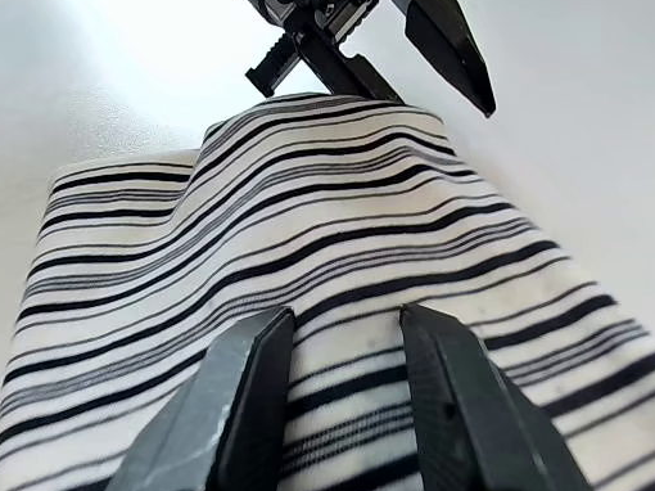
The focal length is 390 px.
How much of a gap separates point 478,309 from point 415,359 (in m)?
0.034

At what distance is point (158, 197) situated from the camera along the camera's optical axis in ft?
0.536

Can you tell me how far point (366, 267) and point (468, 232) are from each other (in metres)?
0.037

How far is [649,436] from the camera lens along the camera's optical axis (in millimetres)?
79

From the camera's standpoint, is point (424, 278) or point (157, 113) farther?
point (157, 113)

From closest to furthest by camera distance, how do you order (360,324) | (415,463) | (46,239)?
(415,463), (360,324), (46,239)

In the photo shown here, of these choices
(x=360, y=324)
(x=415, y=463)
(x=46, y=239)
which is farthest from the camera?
(x=46, y=239)

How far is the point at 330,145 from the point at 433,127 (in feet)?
0.172

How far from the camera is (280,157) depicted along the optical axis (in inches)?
5.59

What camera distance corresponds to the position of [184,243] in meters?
0.138

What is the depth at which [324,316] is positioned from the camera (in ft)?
0.332

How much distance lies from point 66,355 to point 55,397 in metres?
0.013

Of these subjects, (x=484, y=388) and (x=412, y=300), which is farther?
(x=412, y=300)

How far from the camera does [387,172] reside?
147 mm

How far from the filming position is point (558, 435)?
0.180ft

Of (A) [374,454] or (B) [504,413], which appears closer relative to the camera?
(B) [504,413]

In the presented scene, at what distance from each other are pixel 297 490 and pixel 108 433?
0.170 feet

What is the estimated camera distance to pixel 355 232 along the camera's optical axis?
0.119m

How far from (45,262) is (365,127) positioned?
0.124 metres

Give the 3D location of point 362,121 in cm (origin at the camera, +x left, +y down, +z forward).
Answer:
(-1.4, -4.9, 16.1)

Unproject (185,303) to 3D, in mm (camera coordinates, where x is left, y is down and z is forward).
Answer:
(43, 18, 121)

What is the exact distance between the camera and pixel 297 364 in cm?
9.3

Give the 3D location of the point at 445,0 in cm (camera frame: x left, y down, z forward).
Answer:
(-4.8, -9.9, 16.9)
